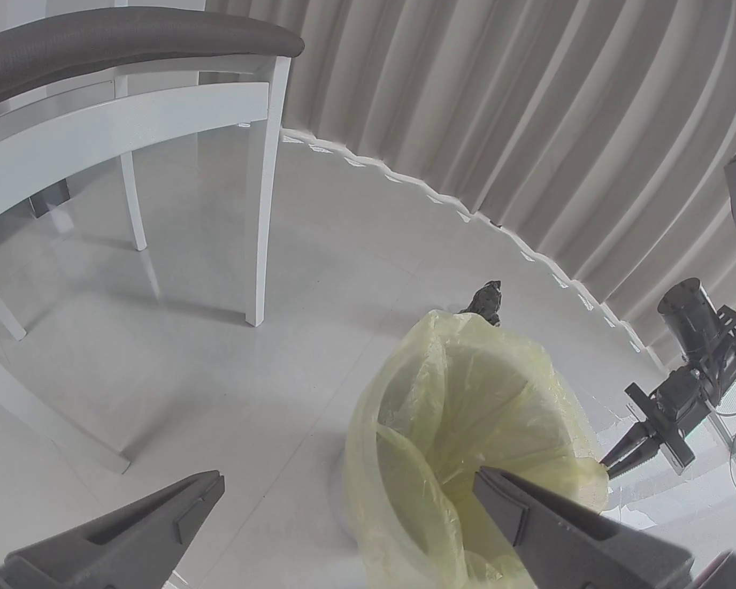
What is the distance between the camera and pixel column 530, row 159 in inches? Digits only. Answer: 43.2
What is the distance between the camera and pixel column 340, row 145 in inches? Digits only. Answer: 57.1
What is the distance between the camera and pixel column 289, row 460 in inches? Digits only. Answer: 13.8
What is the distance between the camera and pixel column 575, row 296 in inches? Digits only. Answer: 46.0
